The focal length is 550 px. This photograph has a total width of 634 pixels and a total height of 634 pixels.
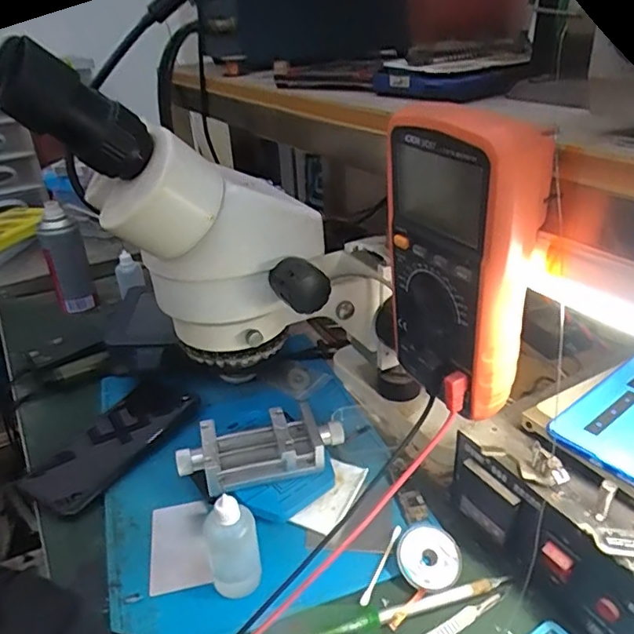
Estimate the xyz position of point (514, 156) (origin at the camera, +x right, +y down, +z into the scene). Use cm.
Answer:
(8.9, -7.3, 25.0)

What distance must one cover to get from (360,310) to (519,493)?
17.9cm

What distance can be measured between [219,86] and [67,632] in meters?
0.544

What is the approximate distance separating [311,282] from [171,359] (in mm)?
287

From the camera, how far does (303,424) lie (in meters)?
0.487

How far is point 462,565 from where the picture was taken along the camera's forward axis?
1.337 ft

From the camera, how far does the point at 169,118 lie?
28.15 inches

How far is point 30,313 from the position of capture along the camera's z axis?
2.674 feet

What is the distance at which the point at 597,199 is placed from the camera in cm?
29.7

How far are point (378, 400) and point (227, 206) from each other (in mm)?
291

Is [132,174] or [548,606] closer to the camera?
[132,174]

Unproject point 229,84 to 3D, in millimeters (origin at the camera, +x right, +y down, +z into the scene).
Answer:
(-101, -267, 634)

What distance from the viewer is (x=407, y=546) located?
1.342ft

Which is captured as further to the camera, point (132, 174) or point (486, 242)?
point (132, 174)

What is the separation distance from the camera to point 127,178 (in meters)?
0.325

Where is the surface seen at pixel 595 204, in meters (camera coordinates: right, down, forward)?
(0.151, -0.061, 0.299)

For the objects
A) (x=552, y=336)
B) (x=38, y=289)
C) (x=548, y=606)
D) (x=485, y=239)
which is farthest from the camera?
(x=38, y=289)

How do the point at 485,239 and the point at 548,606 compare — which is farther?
the point at 548,606

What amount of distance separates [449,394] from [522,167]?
0.461ft

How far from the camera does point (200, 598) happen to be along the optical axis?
1.293ft

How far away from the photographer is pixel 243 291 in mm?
376

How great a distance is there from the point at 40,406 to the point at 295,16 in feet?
1.697

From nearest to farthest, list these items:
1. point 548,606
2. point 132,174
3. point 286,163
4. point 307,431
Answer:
1. point 132,174
2. point 548,606
3. point 307,431
4. point 286,163
